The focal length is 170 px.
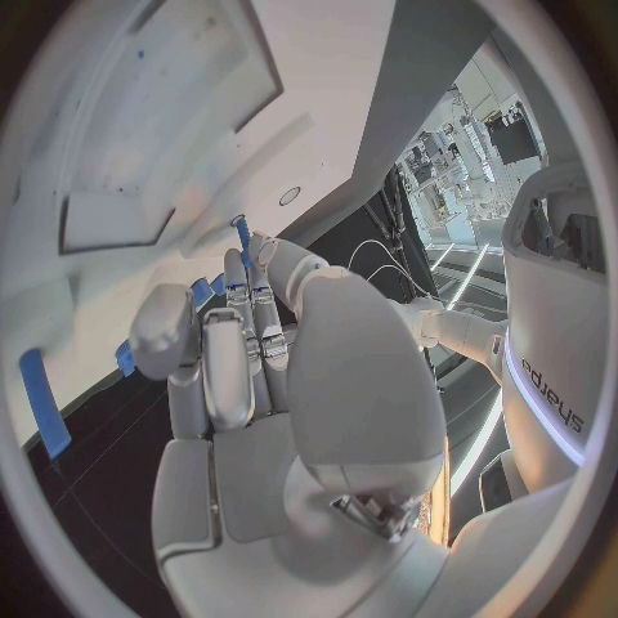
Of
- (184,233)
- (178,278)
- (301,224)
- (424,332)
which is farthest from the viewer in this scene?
(424,332)

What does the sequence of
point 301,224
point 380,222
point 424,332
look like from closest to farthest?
point 301,224
point 424,332
point 380,222

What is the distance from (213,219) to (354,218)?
61.3 cm

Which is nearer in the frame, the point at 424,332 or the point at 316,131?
the point at 316,131

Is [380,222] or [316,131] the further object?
[380,222]

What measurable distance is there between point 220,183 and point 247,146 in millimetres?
22

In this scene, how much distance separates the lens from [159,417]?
21.29 inches

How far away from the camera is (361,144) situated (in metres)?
0.138

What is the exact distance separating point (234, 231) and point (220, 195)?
0.155 ft

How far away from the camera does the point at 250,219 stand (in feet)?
0.437

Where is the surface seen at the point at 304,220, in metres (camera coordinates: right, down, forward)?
(0.003, -0.119, 0.279)

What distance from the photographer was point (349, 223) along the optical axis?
610 millimetres

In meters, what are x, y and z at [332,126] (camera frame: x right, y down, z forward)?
(0.020, -0.098, 0.091)

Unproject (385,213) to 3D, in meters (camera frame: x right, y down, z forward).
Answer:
(0.335, -0.309, 0.616)

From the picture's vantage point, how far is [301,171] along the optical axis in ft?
0.403

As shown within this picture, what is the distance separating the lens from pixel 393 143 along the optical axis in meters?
0.179

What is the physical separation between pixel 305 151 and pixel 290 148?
1.8 centimetres

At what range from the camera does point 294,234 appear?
0.323m

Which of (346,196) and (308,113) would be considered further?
(346,196)

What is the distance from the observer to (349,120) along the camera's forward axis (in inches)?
3.66

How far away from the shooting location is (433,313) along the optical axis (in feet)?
1.264

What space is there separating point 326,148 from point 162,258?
135 mm

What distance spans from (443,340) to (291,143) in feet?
1.587
